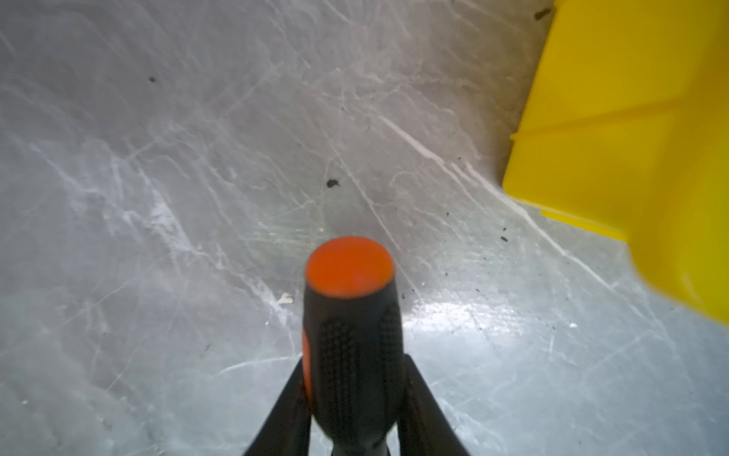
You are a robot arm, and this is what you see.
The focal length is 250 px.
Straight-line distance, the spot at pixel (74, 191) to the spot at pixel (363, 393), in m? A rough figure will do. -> About 0.16 meters
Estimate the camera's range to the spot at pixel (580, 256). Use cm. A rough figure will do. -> About 11 centimeters
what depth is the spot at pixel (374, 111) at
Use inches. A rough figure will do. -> About 4 inches
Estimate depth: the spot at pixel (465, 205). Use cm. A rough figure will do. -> About 11 centimeters
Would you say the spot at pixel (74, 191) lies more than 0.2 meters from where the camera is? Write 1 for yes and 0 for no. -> 0
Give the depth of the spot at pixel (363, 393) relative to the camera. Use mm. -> About 64 millimeters
